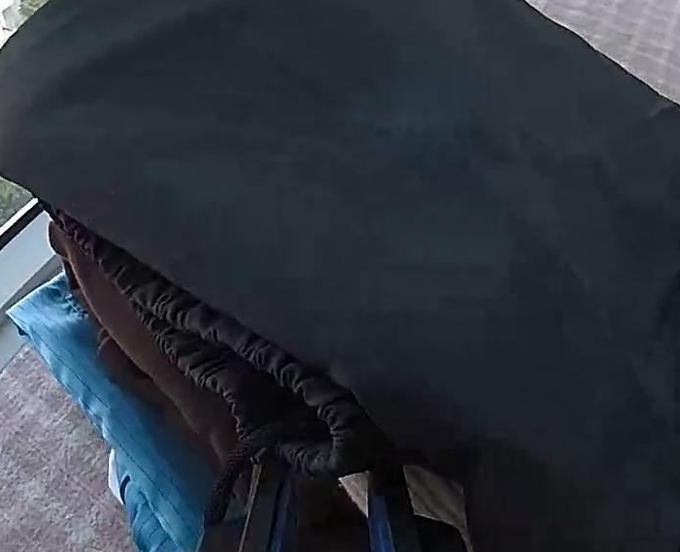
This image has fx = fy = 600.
Question: Is pixel (79,213) at less than 20 cm from the camera?
Answer: yes

Question: Quick check: how far is pixel (79,213) from pixel (65,543), in cm?
Answer: 20.6

Question: Please compute the straight-line distance between pixel (68,512) and pixel (129,394). Measure in cm.
Answer: 12.9

Question: Distance of pixel (575,338) from the lens, in cm?
Answer: 13.7

Question: does pixel (129,394) exceed 30 cm in distance from the camera
Answer: no

Question: Estimate how far from the lens pixel (92,526) is. Measure in cm.
Answer: 26.4

Question: What's the z-distance of pixel (298,71) from the camera, in cm?
Answer: 17.5

Question: Find the distance between pixel (68,512) and the camera. Measure in cm.
Answer: 26.8

